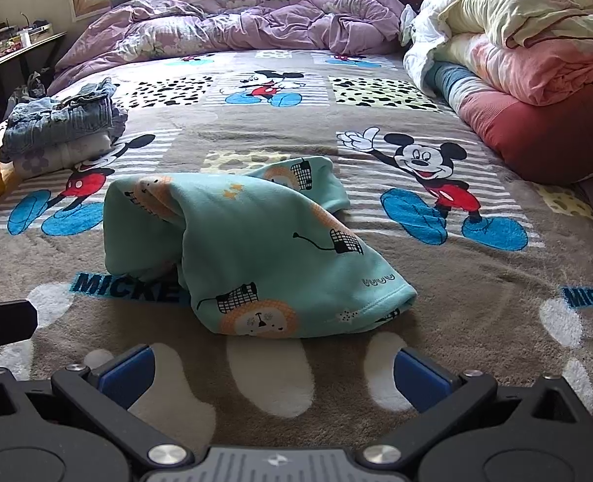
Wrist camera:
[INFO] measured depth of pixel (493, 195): 53.0 centimetres
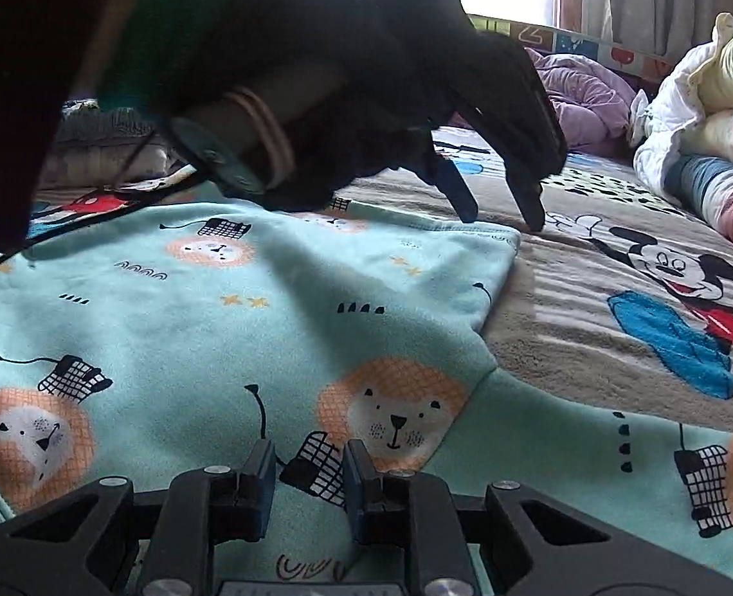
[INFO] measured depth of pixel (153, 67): 13.5 centimetres
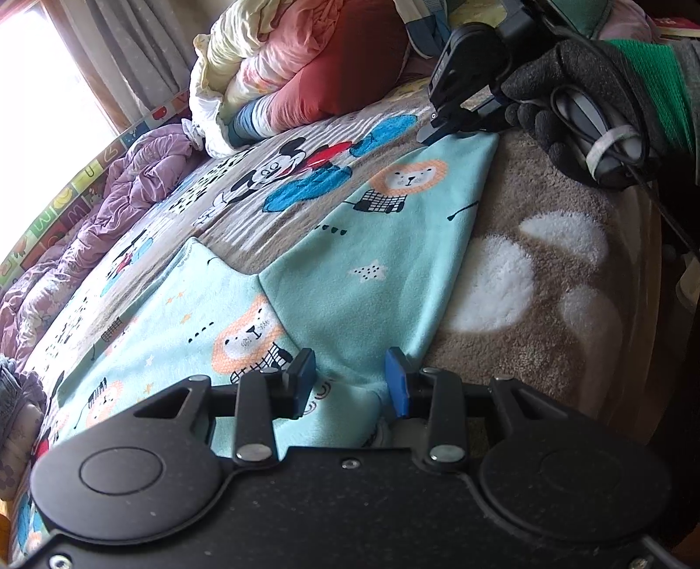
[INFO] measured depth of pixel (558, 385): 10.2 centimetres
